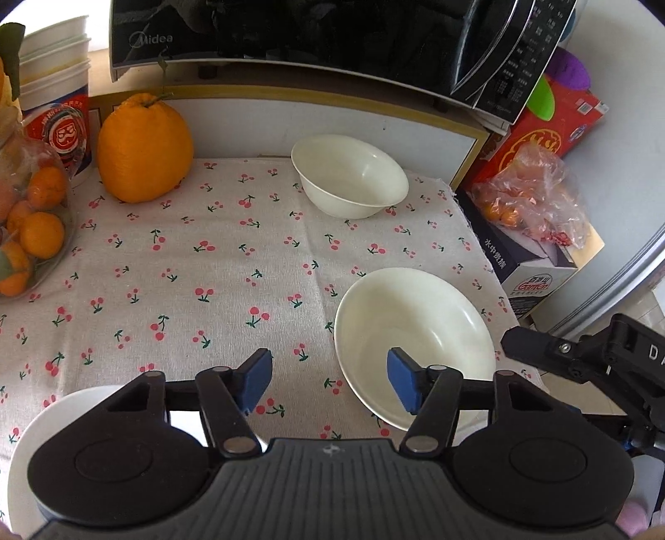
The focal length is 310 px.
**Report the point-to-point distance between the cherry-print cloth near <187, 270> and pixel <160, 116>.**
The distance is about 12.9 cm.

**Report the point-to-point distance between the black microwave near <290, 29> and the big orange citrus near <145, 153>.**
The distance is about 15.6 cm.

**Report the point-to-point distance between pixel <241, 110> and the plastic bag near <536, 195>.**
The distance is about 50.5 cm.

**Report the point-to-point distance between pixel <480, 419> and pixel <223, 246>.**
The distance is about 24.4 cm.

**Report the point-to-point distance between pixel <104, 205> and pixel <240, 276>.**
The distance is about 15.4 cm.

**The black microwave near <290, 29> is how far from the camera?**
Roughly 19.1 cm from the viewpoint.

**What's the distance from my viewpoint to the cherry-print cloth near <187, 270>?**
The depth is 21.6 cm.

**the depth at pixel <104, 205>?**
Around 22.3 cm.

